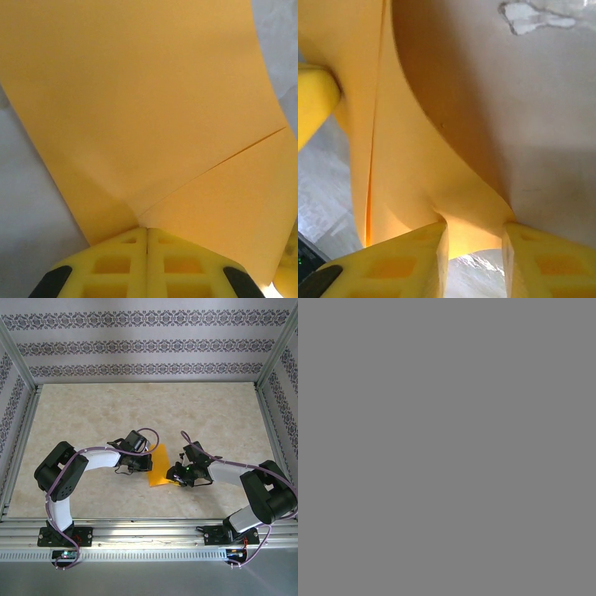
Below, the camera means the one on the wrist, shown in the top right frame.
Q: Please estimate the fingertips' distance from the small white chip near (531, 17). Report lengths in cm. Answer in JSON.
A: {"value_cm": 7.0}
